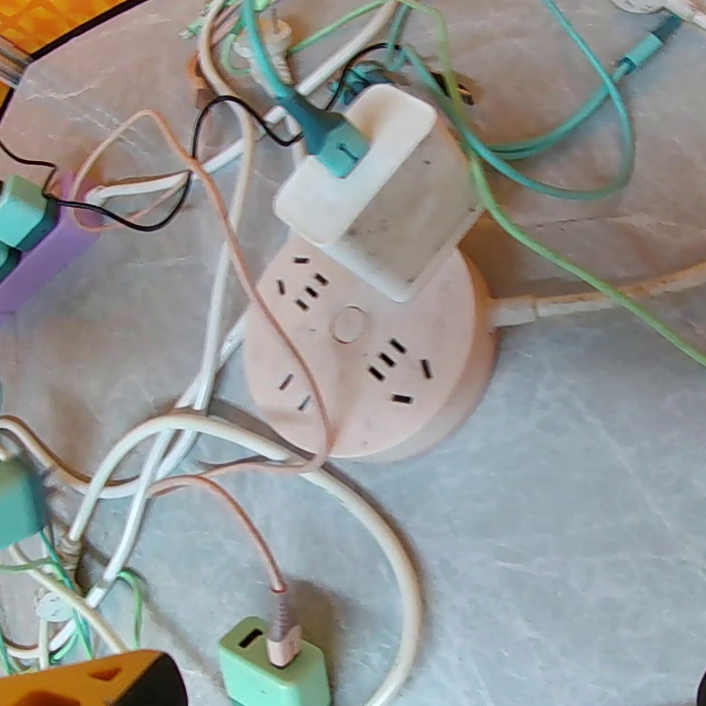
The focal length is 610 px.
**Question:** fingertips—the teal adapter at (x=288, y=701) distance (cm)? No need to be exact. Leave out the unit.
**Answer:** 14

**Question:** What vertical jog, in the gripper's frame, puts the fingertips in line with the white charger at (x=388, y=221) (cm)? No need to be exact.
**Answer:** 5 up

**Question:** The white charger at (x=388, y=221) right of the gripper? Reply YES or NO.
**Answer:** NO

**Question:** Along the approach direction, how far is the white charger at (x=388, y=221) past the fingertips (cm)? No need to be exact. Leave out the unit.
**Answer:** 12

